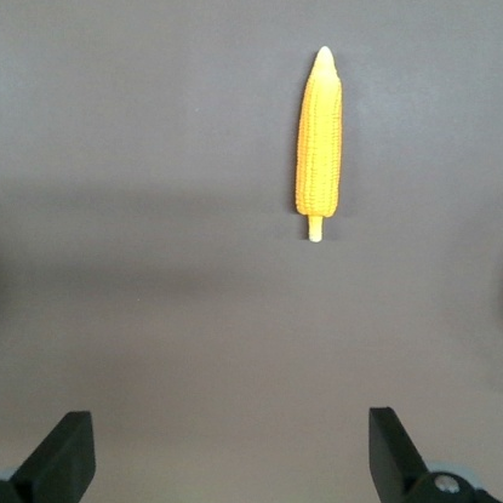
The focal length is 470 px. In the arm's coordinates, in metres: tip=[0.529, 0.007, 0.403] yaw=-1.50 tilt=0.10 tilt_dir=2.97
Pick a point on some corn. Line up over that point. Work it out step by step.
Corn: at (318, 169)
Where the gripper would land: (259, 221)
Error right in the picture ≈ 0.066 m
Error up in the picture ≈ 0.065 m
Picture right, in the arm's axes = (cos(yaw), sin(yaw)) = (cos(-1.50), sin(-1.50)) = (0.071, -0.997)
Picture up, in the arm's axes = (-sin(yaw), cos(yaw)) = (0.997, 0.071)
Move = error right × picture right + error up × picture up = 0.066 × (0.071, -0.997) + 0.065 × (0.997, 0.071) = (0.069, -0.061) m
Goal = tip + move = (0.529, 0.007) + (0.069, -0.061) = (0.598, -0.054) m
Distance to move = √(0.069² + (-0.061)²) = 0.092 m
Lined up to begin with (within 0.02 m)? 0.092 ≥ 0.02, so no
